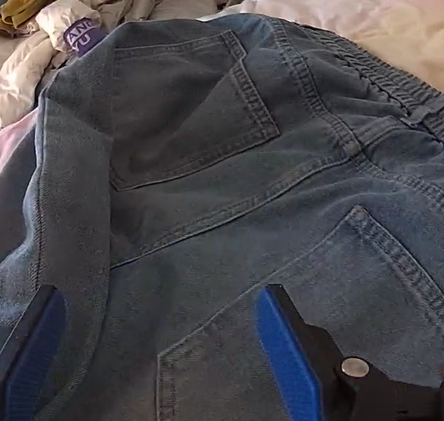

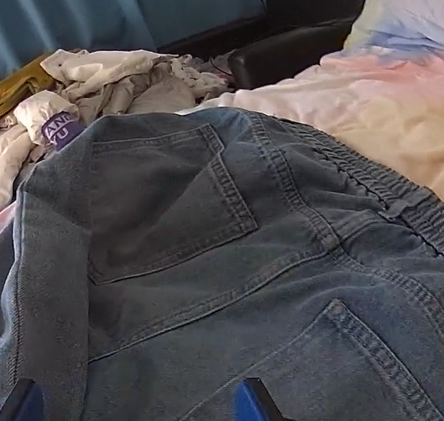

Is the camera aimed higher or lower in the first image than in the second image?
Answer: lower
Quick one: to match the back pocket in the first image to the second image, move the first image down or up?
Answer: down
